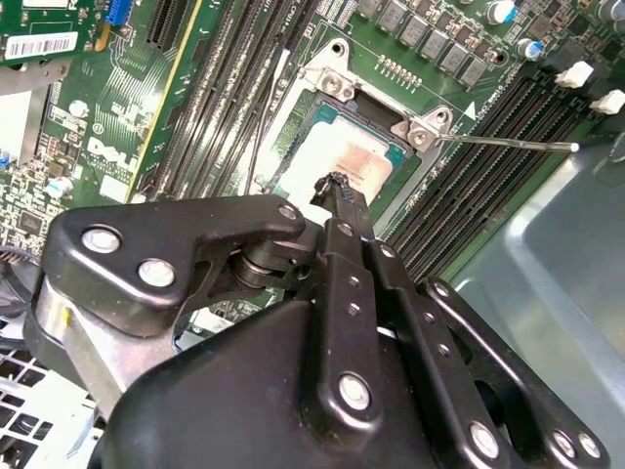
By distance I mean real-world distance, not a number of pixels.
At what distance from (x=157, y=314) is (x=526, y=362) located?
0.149m

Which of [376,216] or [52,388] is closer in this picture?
[376,216]

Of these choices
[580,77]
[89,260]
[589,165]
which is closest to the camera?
[89,260]

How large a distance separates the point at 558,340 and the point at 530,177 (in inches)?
3.19

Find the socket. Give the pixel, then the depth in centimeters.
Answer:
(337,84), 16.7 centimeters

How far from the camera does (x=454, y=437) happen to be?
0.215 ft

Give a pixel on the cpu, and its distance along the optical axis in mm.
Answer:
[361,156], 180 mm

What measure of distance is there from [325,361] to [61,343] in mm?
52

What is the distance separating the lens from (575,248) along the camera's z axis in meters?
0.163

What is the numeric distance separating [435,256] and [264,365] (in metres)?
0.163

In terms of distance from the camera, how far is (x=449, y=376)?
7.9 centimetres

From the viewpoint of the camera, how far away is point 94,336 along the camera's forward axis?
6.6 centimetres

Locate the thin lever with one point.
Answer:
[508,144]

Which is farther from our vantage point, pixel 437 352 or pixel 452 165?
pixel 452 165

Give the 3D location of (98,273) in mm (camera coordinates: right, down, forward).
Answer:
(-36, 7, 65)

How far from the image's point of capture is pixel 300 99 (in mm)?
176

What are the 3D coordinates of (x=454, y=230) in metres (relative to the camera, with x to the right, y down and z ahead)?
(0.075, -0.001, 0.202)

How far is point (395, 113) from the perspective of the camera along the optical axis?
17.7 centimetres

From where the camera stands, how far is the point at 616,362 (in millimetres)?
126

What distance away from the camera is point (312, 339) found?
0.252 feet
